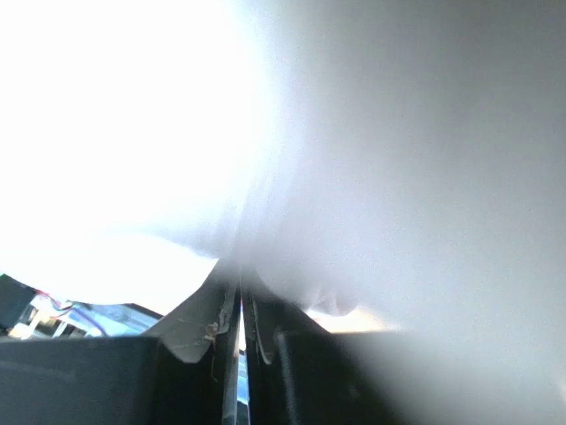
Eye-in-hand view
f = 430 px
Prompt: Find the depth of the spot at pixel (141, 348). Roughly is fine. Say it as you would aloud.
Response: four centimetres

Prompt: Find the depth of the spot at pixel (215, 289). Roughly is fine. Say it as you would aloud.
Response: eleven centimetres

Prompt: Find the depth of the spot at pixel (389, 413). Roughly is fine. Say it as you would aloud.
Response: three centimetres

